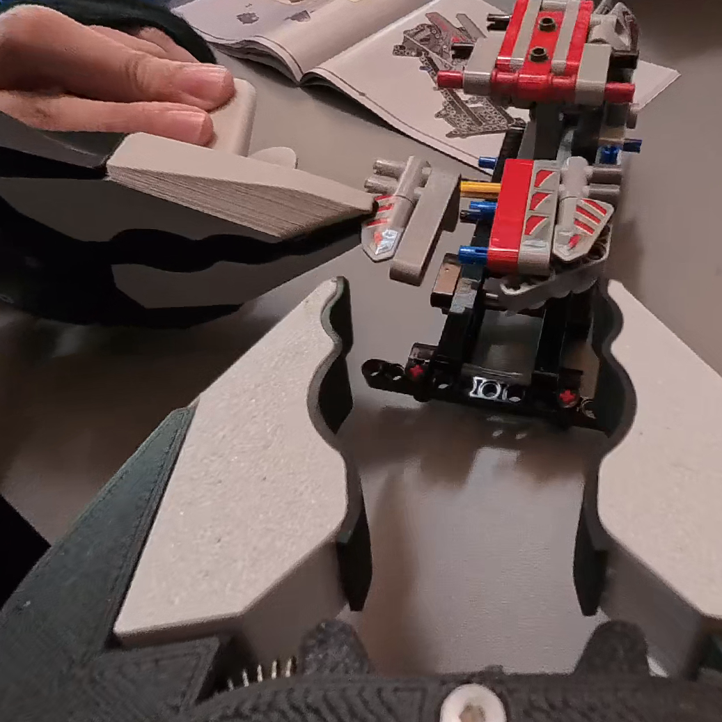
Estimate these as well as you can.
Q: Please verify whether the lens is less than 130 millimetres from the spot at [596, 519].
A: Yes.
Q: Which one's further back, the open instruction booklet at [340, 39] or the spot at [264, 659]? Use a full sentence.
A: Of the pair the open instruction booklet at [340, 39] and the spot at [264, 659], the one farther out is the open instruction booklet at [340, 39].
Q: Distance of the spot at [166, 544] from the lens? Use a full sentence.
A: From the viewpoint of this photo, the spot at [166, 544] is 76 millimetres away.
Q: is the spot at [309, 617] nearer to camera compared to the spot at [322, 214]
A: Yes.
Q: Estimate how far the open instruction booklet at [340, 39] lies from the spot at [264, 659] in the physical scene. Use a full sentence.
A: The spot at [264, 659] and the open instruction booklet at [340, 39] are 385 millimetres apart.
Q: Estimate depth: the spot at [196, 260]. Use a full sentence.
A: The spot at [196, 260] is at a depth of 185 millimetres.
